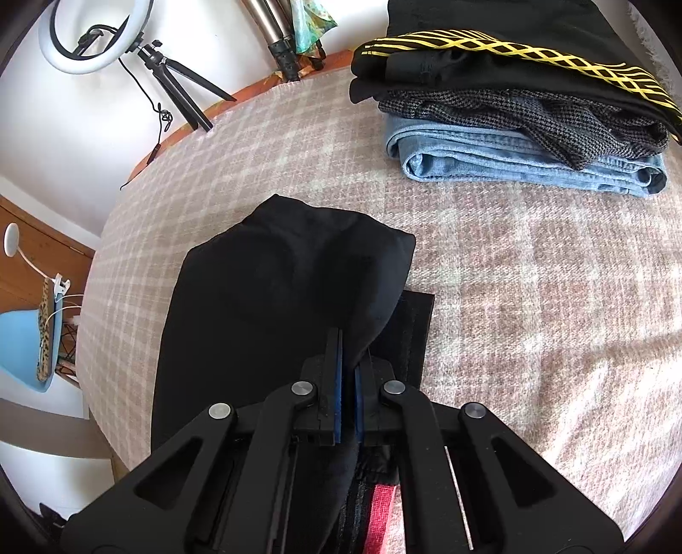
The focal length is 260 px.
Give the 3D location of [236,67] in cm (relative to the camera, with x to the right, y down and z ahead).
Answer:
(-18.7, -35.8, 33.4)

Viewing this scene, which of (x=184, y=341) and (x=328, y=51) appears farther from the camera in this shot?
(x=328, y=51)

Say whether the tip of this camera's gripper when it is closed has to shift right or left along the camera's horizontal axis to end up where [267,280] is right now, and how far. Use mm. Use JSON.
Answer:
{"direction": "left", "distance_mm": 44}

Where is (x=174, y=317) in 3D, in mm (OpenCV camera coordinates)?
(-131, 38, 173)

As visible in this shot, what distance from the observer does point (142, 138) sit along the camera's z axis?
0.469 m

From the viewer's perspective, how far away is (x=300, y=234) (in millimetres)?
146

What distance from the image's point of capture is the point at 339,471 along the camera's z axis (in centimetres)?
9.3

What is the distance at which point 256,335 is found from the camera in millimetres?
144

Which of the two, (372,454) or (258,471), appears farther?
(372,454)

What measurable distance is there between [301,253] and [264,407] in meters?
0.092

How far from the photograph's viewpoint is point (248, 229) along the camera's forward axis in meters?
0.162

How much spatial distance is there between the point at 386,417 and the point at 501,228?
0.420 ft

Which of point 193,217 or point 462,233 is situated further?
point 193,217

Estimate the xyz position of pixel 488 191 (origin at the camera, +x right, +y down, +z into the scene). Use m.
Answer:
(0.096, -0.051, 0.148)

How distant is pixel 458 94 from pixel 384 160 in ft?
0.258

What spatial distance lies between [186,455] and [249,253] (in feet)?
0.412

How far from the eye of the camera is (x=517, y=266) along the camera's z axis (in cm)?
12.6

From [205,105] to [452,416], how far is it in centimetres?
59.3

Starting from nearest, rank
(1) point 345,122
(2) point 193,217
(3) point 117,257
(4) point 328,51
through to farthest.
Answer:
(1) point 345,122
(2) point 193,217
(4) point 328,51
(3) point 117,257

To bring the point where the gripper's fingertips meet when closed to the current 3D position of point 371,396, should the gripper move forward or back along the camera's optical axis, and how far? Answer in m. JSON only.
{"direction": "back", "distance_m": 0.055}

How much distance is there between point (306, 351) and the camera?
0.424ft

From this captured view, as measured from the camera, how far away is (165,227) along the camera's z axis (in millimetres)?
286

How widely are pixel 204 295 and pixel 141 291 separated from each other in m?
0.191

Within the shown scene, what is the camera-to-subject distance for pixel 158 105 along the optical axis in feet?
1.259

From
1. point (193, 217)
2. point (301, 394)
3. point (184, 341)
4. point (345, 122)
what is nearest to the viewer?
point (301, 394)

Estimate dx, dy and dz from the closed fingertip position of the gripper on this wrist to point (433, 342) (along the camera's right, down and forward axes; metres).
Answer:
(0.048, 0.003, 0.002)

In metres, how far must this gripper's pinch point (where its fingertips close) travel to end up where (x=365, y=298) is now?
0.029
